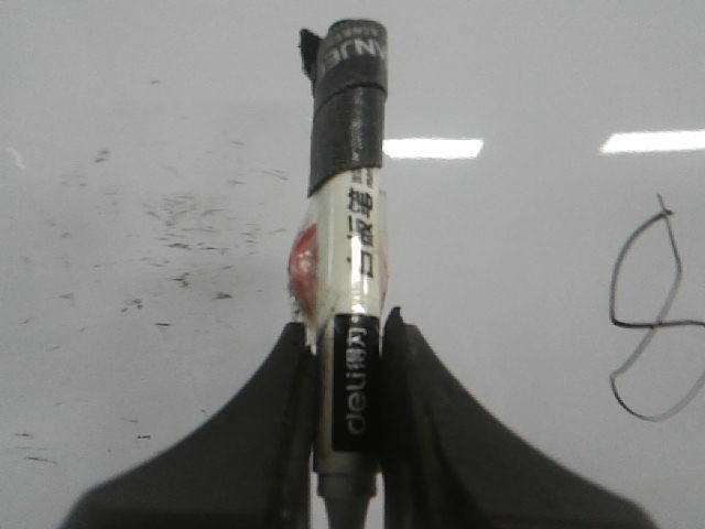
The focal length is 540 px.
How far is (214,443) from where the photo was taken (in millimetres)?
73

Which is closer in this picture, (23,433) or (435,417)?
(435,417)

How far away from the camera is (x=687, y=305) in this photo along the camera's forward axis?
0.295 meters

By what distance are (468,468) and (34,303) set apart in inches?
9.21

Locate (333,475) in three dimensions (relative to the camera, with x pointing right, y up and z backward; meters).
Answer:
(-0.004, -0.048, -0.112)

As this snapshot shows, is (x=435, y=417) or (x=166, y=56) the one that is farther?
(x=166, y=56)

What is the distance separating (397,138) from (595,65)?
0.352 feet

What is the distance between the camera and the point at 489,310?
0.908 ft

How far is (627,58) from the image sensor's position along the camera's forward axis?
0.899 ft

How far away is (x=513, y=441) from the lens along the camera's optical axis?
3.06 inches

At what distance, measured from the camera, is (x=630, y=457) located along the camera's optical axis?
29.8 cm

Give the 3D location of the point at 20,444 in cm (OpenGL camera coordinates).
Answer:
(-15.1, -9.3, -24.7)

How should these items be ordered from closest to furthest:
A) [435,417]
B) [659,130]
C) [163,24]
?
[435,417]
[163,24]
[659,130]

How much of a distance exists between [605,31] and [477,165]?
92 millimetres

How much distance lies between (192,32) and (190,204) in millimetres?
75

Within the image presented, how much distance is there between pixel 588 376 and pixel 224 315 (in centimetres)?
19.3

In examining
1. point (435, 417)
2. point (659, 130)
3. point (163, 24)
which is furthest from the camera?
point (659, 130)

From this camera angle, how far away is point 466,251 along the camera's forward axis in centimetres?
27.2

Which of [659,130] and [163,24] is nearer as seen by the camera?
[163,24]

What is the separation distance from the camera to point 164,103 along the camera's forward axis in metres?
0.241

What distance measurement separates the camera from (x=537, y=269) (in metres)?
0.279

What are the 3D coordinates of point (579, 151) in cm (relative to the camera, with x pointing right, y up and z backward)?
(11.5, 4.5, -27.6)

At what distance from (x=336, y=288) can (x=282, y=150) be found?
0.449 ft
